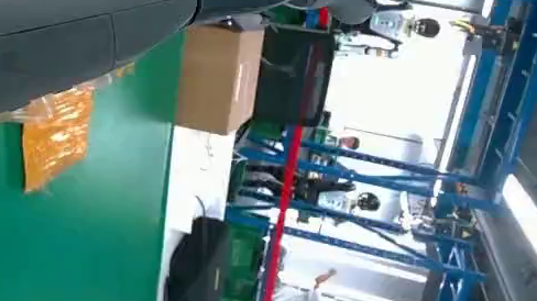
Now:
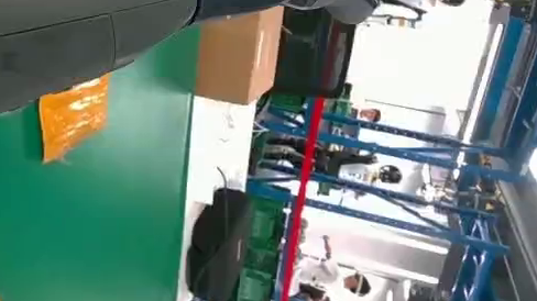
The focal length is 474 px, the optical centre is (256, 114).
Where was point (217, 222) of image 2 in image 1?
[195, 250]
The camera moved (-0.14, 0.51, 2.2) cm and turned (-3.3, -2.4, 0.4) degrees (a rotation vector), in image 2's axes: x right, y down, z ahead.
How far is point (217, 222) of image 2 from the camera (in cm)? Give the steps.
In image 1: (195, 250)
Lens distortion: small
With the camera's turn undone = (195, 250) rotated by (3.3, 2.4, -0.4) degrees = (217, 221)
Parallax in y = 221 − 222 = -1 px, too small to triangulate
Depth ≈ 103.5 cm
